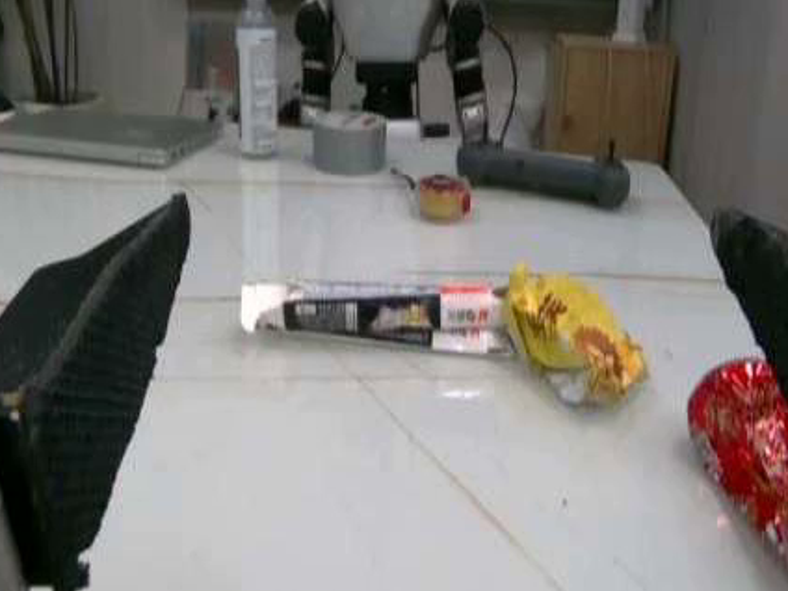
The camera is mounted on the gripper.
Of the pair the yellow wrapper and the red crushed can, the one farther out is the yellow wrapper.
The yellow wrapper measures 6.2 centimeters across.
